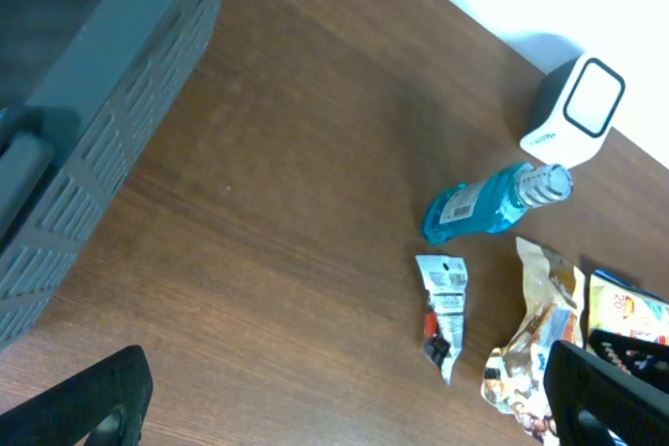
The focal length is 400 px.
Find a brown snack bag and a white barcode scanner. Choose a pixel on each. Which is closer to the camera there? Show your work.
Brown snack bag: pixel (513, 389), depth: about 44.4 cm
White barcode scanner: pixel (581, 88), depth: about 49.7 cm
Depths: 44.4 < 49.7
Answer: brown snack bag
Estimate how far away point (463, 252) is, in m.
0.489
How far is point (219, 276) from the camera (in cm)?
38.1
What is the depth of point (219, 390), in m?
0.367
